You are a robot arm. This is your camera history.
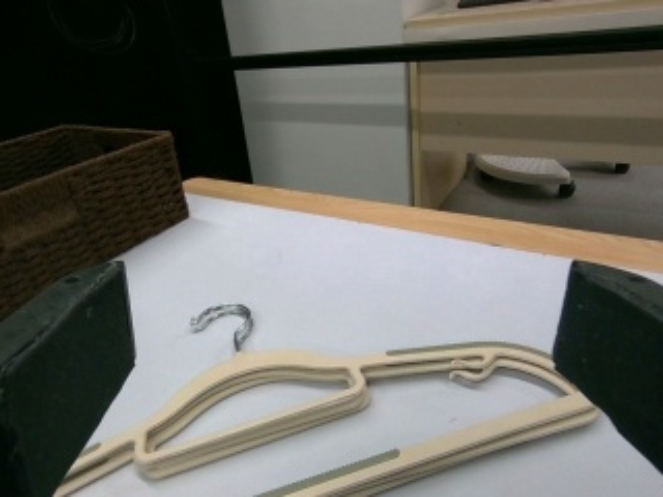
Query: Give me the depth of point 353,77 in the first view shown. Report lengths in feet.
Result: 5.1
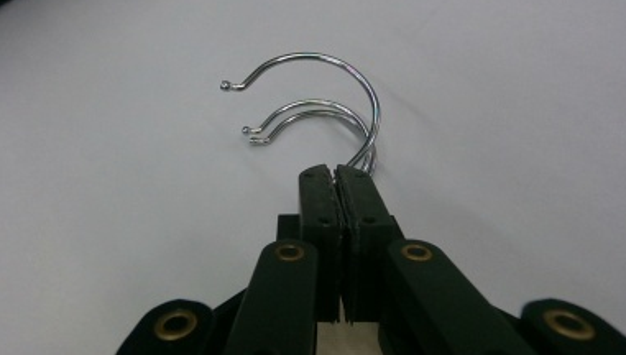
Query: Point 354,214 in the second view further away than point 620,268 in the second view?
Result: Nope
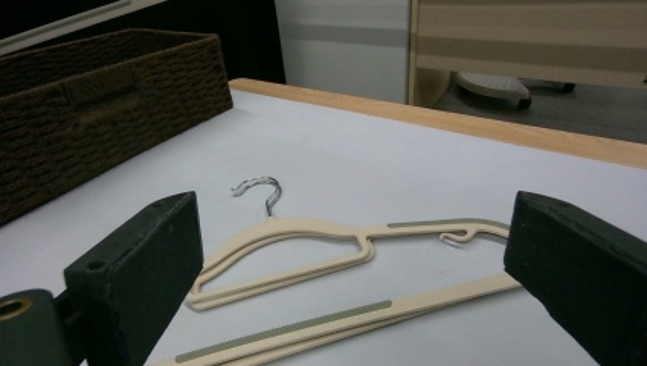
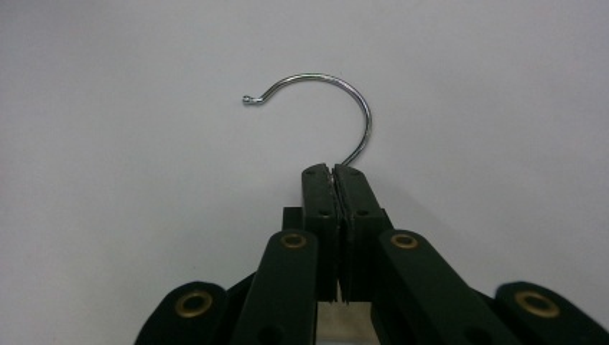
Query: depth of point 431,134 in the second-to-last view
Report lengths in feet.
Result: 1.4
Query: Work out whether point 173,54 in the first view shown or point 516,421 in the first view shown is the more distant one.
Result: point 173,54 in the first view shown
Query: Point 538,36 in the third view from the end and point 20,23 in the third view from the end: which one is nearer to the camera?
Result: point 538,36 in the third view from the end
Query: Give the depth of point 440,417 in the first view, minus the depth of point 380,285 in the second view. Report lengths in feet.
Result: 0.7
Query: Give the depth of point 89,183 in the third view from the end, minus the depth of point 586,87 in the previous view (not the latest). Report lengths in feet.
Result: -5.5
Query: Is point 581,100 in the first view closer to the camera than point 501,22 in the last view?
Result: Nope
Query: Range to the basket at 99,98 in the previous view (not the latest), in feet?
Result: 1.3
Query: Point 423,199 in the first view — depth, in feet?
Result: 5.6
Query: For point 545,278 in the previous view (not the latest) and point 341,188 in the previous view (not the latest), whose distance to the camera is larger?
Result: point 341,188 in the previous view (not the latest)
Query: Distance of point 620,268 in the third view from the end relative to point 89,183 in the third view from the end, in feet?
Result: 0.7
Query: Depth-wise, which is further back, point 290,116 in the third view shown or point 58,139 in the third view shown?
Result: point 290,116 in the third view shown
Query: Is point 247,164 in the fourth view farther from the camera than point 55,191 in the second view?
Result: Nope
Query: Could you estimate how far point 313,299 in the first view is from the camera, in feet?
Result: 1.4
